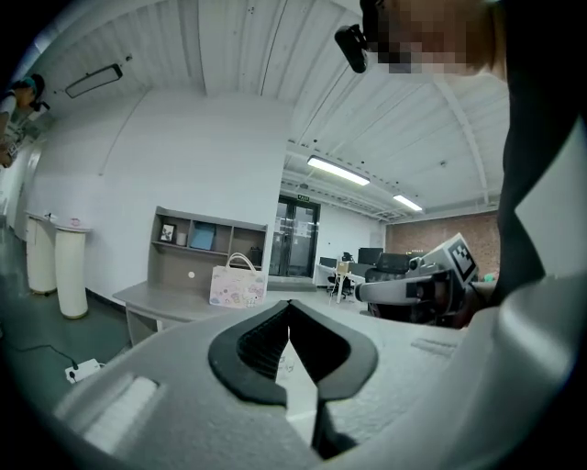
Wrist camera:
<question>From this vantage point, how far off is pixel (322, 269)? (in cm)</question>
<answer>422.7</answer>
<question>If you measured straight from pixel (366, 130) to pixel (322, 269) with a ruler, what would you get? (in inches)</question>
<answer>147.1</answer>
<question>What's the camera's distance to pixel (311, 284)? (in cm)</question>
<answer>403.1</answer>
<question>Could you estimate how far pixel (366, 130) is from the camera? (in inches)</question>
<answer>65.1</answer>
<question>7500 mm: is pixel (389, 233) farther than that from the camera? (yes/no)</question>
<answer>No</answer>
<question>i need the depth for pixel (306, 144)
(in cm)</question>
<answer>221.1</answer>
